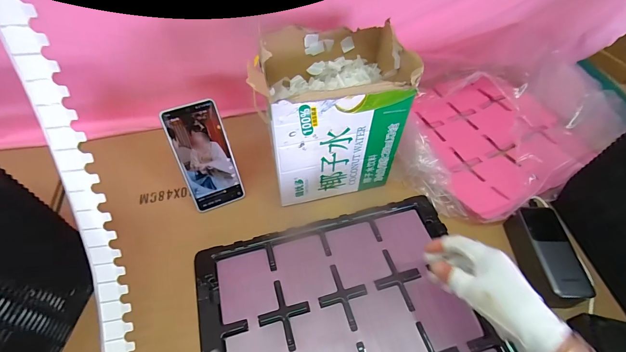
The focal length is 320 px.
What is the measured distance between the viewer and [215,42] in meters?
0.550

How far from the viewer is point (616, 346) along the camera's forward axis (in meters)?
0.371

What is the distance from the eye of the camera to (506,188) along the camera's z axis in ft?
1.720

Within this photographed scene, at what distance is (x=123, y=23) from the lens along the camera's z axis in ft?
1.564

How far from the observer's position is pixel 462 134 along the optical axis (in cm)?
61.9

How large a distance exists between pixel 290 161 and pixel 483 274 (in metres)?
0.262

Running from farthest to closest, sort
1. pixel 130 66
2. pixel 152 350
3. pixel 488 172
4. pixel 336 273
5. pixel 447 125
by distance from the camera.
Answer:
pixel 447 125 > pixel 488 172 > pixel 130 66 > pixel 336 273 > pixel 152 350

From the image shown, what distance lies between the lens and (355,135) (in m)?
0.432

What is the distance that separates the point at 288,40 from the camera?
46.0 cm

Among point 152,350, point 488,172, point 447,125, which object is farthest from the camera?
point 447,125

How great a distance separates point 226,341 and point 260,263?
0.107 meters

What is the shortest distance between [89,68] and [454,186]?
0.601 meters

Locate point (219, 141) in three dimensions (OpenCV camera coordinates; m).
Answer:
(-0.140, -0.053, 0.482)

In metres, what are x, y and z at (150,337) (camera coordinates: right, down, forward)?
(-0.195, 0.194, 0.385)

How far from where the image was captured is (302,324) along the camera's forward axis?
0.412 m

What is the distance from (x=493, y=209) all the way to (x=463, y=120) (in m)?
0.215

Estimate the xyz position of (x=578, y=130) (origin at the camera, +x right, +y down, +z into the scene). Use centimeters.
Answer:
(46.1, -7.9, 55.6)

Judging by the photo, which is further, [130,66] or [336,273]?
[130,66]

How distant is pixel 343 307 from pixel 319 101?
0.878 ft

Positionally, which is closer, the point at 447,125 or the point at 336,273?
the point at 336,273

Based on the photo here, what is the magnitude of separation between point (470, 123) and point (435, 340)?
0.422 metres

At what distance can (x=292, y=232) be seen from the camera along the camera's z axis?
1.593ft

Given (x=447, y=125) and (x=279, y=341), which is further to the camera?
(x=447, y=125)
